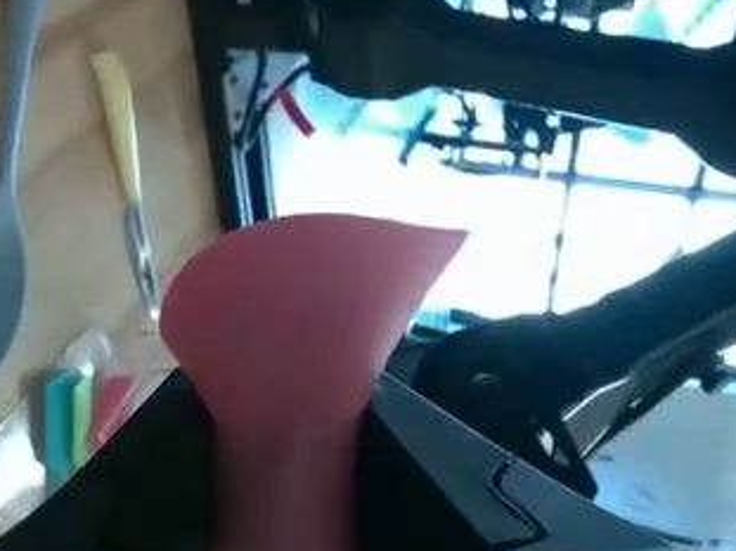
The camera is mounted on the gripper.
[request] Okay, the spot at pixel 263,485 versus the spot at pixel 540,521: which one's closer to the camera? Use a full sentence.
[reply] Of the two, the spot at pixel 263,485 and the spot at pixel 540,521, the one nearest the camera is the spot at pixel 540,521.
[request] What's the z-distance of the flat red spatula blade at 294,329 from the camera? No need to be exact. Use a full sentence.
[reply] The range from the camera to the flat red spatula blade at 294,329 is 88mm.
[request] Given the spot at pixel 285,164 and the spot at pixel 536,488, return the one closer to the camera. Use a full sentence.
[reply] Of the spot at pixel 285,164 and the spot at pixel 536,488, the one in front from the camera's view is the spot at pixel 536,488.
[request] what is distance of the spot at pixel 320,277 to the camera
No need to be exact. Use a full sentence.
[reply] The spot at pixel 320,277 is at a depth of 88mm.
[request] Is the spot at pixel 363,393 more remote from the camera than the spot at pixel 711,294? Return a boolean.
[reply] False
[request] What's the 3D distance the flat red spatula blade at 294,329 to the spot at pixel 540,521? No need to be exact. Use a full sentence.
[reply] Measured in 3D, the distance from the flat red spatula blade at 294,329 to the spot at pixel 540,521 is 33mm.
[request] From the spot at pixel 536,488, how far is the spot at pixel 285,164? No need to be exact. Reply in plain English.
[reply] Straight-line distance, the spot at pixel 536,488 to the spot at pixel 285,164: 674mm.
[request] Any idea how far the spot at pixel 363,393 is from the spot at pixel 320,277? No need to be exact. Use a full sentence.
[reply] The distance from the spot at pixel 363,393 to the spot at pixel 320,277 is 16mm.
